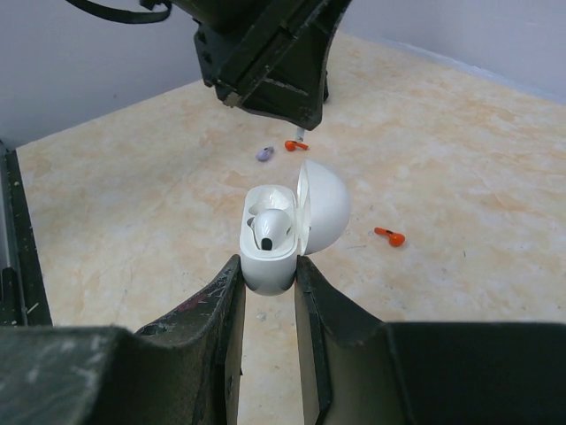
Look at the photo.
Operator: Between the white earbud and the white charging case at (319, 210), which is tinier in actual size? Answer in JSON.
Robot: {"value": "white earbud"}
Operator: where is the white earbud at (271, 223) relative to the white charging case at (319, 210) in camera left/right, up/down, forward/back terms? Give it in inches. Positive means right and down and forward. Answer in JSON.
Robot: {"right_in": -0.6, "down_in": 0.2, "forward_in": 0.3}
